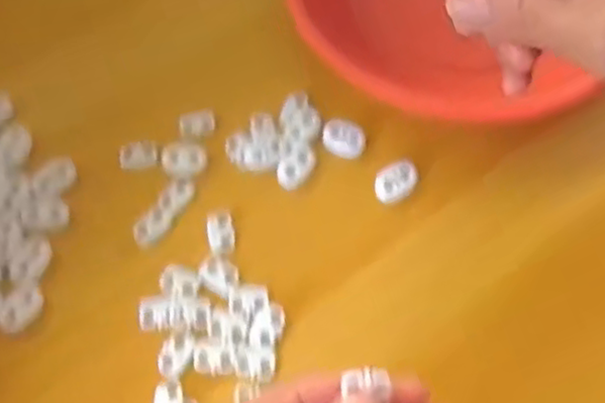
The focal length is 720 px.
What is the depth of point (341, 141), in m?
0.36
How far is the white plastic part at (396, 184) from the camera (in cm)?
35.6
